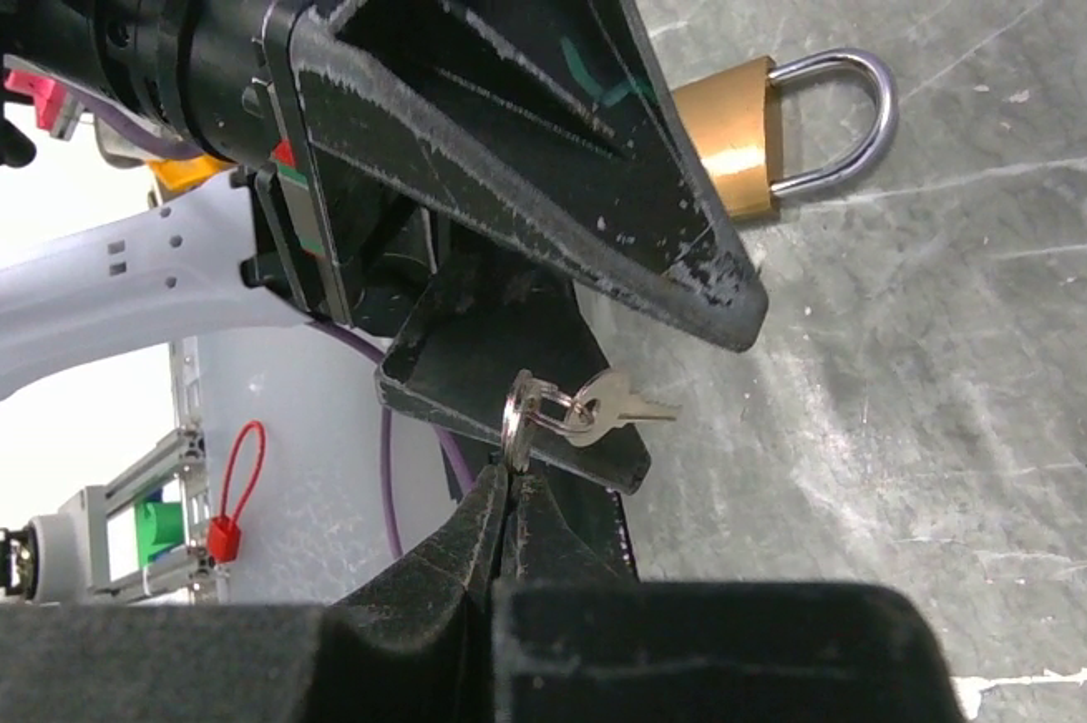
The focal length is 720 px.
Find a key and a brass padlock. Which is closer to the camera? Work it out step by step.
Key: pixel (611, 405), depth ≈ 15.7 cm
Brass padlock: pixel (729, 103), depth ≈ 31.0 cm
Depths: 15.7 < 31.0
Closer to the camera: key
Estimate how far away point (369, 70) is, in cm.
10.7
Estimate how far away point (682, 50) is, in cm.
34.8
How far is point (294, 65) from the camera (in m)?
0.108
